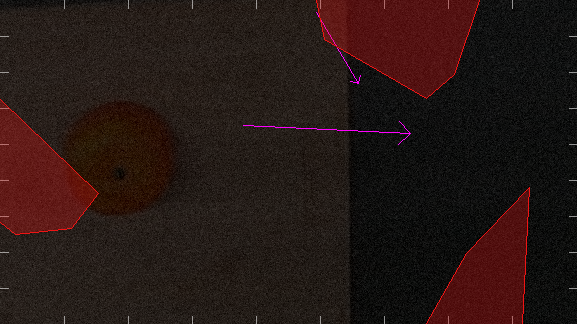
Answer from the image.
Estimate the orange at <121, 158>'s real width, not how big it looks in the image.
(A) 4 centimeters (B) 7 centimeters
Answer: B
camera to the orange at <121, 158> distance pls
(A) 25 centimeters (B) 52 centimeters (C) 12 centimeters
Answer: B
